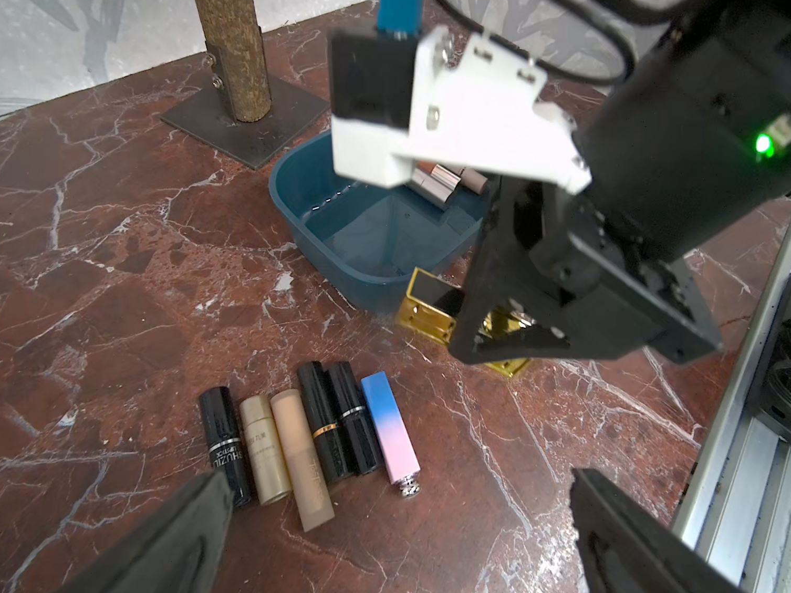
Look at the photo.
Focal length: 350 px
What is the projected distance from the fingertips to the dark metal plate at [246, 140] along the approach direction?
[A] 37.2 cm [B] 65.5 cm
[A]
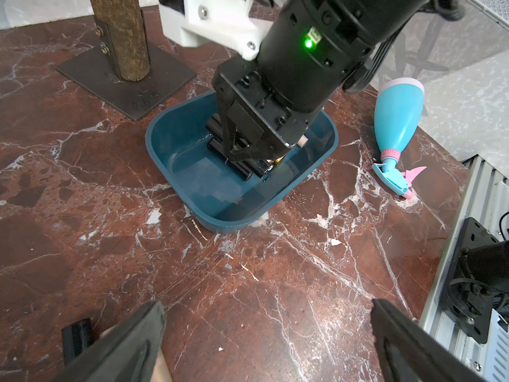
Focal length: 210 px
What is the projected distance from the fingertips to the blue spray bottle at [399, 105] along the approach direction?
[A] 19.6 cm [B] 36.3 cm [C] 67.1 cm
[B]
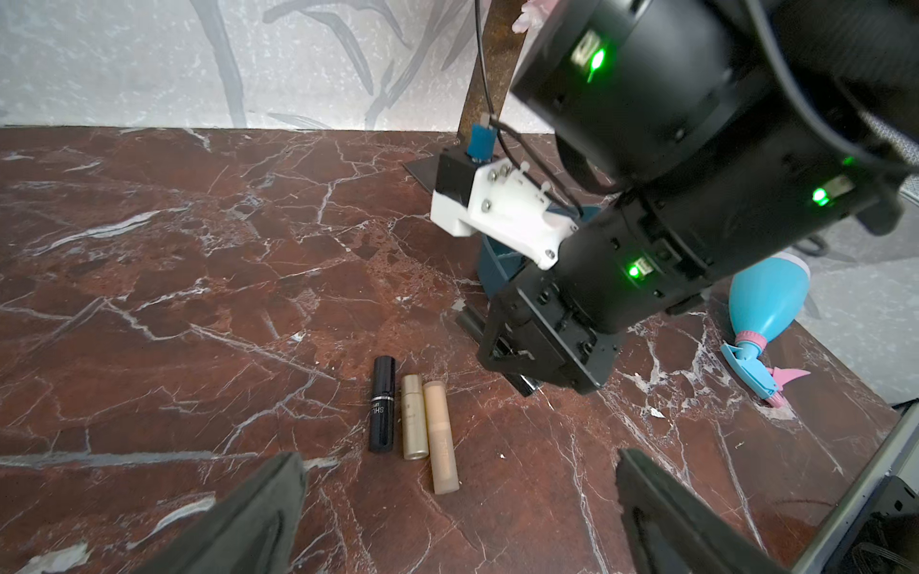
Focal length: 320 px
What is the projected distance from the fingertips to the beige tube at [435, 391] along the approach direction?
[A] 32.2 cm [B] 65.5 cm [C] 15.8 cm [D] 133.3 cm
[C]
